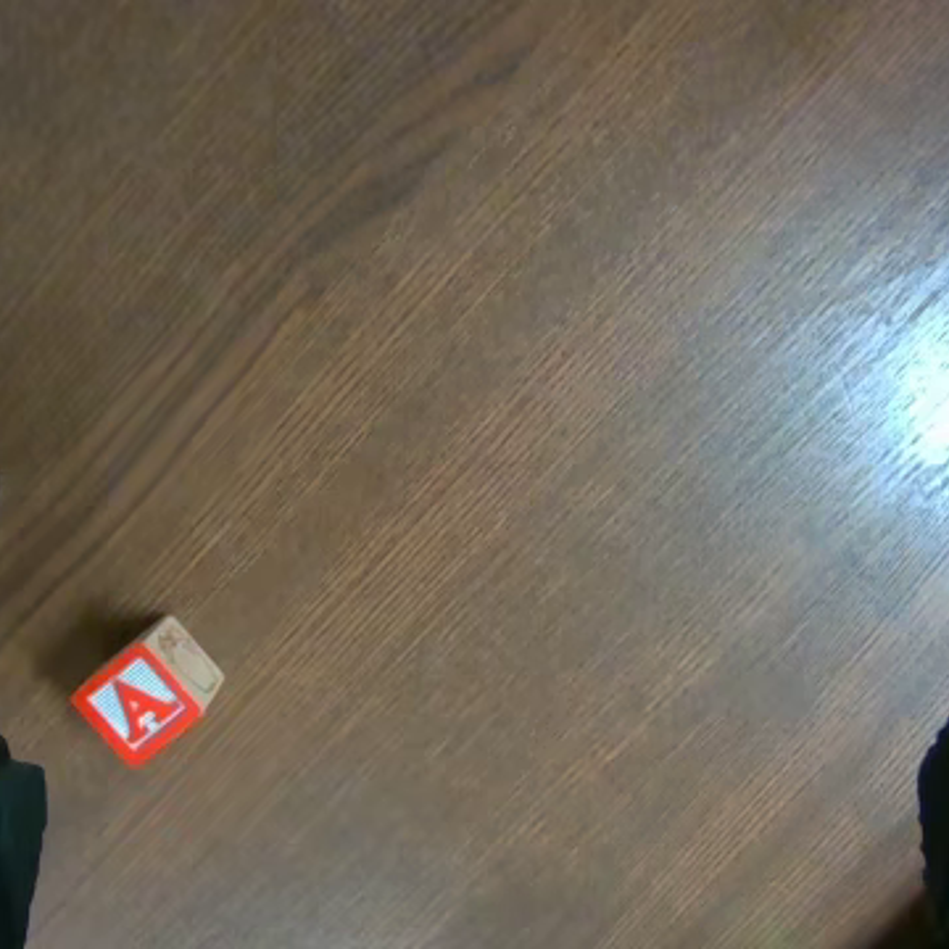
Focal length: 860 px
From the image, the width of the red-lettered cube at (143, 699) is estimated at 39 mm.
